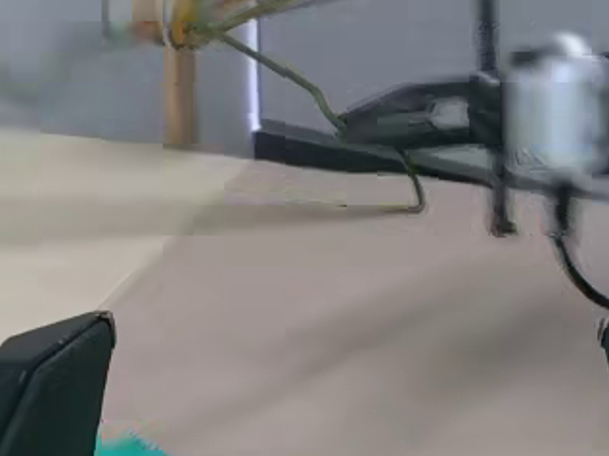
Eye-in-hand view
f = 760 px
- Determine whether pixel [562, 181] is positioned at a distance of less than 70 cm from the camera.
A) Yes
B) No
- A
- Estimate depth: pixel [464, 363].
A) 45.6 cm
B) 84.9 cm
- A
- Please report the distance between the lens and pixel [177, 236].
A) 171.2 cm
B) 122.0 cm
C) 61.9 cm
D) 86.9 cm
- C
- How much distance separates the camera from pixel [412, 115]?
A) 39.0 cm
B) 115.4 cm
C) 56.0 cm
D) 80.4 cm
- A
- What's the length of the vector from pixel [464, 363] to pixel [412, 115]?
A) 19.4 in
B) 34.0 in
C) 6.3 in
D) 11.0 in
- C
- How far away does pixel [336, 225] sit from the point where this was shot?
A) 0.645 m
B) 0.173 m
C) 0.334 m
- A
